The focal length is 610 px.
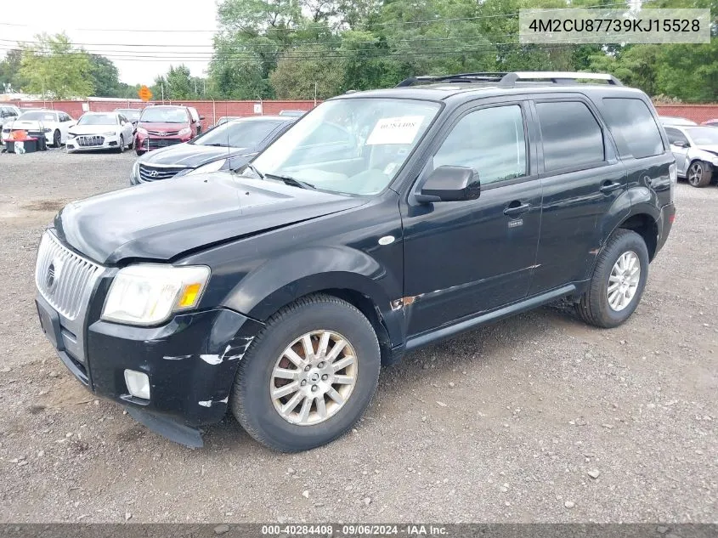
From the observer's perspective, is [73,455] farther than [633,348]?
No

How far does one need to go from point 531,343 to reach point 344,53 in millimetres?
46850

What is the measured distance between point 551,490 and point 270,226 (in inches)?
73.0

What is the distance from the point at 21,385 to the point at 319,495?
2.19m

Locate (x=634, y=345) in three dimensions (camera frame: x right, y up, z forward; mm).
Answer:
(2095, -582, 4664)

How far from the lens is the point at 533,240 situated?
4.02m

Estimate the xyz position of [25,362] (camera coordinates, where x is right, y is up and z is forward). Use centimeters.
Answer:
(-226, -63, 416)

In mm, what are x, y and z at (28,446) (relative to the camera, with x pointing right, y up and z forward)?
(-1732, -930, 3211)

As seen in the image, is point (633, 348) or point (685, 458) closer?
point (685, 458)

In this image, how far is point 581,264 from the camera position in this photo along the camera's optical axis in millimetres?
4484

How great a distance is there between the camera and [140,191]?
3.66m

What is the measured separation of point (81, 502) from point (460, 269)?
2327 millimetres

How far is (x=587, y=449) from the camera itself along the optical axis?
3.28m

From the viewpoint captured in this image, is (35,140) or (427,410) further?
(35,140)

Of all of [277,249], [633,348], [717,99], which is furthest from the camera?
[717,99]

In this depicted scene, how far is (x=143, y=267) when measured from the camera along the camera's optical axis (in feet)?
9.01

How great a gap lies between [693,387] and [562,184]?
1.57 meters

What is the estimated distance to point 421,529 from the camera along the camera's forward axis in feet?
8.75

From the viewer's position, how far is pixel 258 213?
3.08 m

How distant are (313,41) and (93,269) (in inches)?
2129

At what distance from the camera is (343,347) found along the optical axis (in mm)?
3201

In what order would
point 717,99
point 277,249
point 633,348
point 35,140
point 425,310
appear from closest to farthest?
1. point 277,249
2. point 425,310
3. point 633,348
4. point 35,140
5. point 717,99

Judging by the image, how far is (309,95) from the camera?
1853 inches
